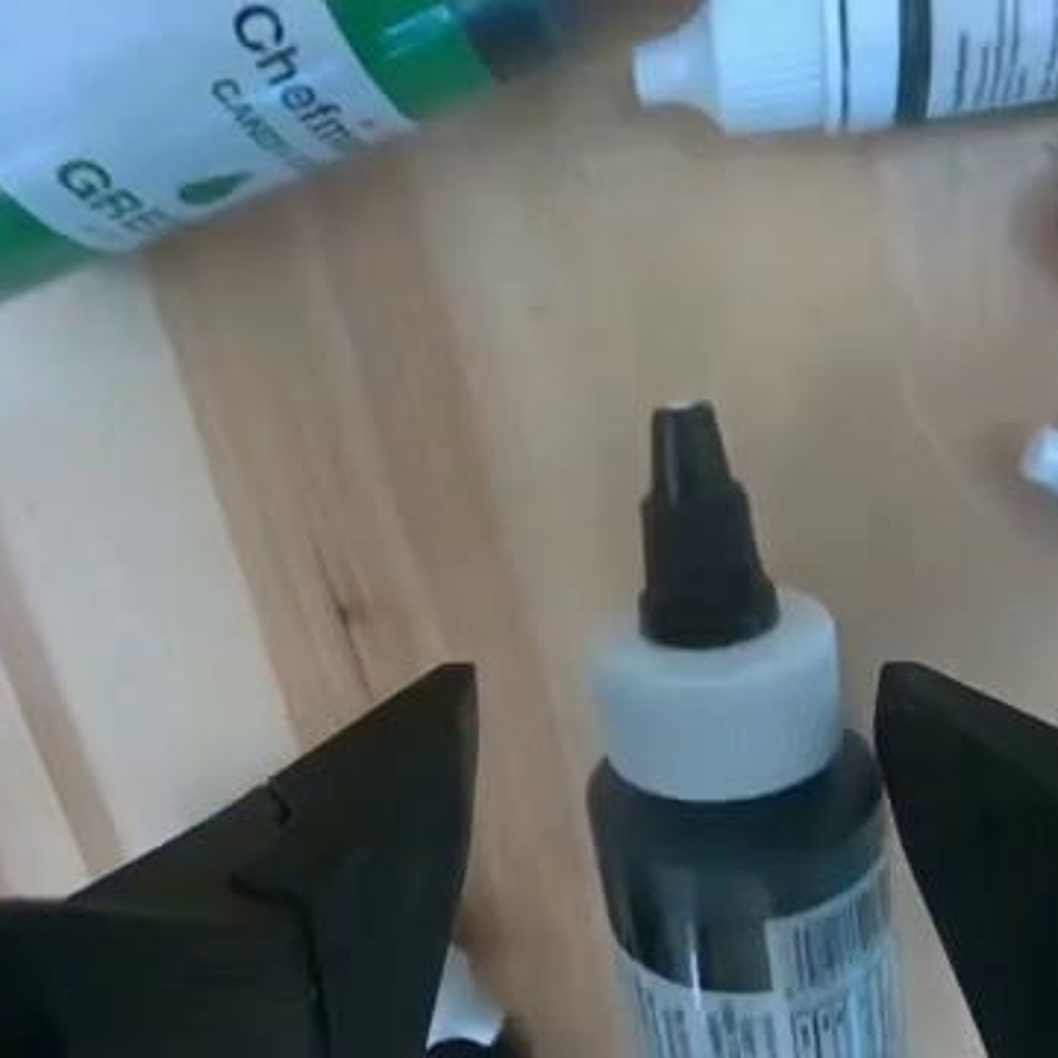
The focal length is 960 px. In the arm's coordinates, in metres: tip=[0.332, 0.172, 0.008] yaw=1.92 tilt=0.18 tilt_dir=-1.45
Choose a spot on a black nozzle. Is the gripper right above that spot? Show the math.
Black nozzle: pixel (703, 559)
Going straight down, the gripper lands at: (678, 695)
Gap right in the image ≈ 0.002 m
Gap up in the image ≈ 0.018 m
Image right, in the arm's axes = (cos(yaw), sin(yaw)) = (cos(1.92), sin(1.92)) = (-0.342, 0.940)
Image up, in the arm's axes = (-sin(yaw), cos(yaw)) = (-0.940, -0.342)
Move = gap right * image right + gap up * image up = 0.002 * (-0.342, 0.940) + 0.018 * (-0.940, -0.342) = (-0.018, -0.004) m
Target = tip + move = (0.332, 0.172) + (-0.018, -0.004) = (0.314, 0.168) m
Length of the move = sqrt((-0.018)^2 + (-0.004)^2) = 0.018 m
Lined up (within 0.02 m)? 0.018 < 0.02, so yes
